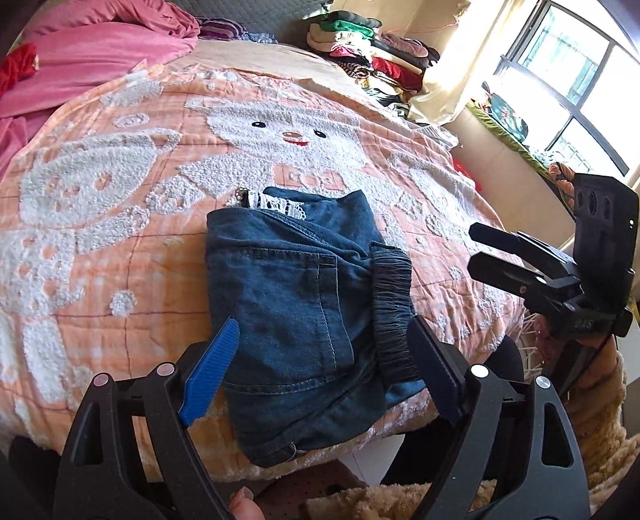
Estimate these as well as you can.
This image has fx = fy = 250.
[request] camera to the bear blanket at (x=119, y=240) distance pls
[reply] 176 mm
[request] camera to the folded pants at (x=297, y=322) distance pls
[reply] 156 mm
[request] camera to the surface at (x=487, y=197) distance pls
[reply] 1459 mm
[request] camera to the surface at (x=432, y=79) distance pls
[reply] 1405 mm
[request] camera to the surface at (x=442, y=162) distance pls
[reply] 570 mm
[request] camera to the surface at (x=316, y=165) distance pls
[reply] 351 mm
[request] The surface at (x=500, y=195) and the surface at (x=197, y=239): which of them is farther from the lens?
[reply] the surface at (x=500, y=195)
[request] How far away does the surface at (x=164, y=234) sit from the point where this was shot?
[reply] 199 mm
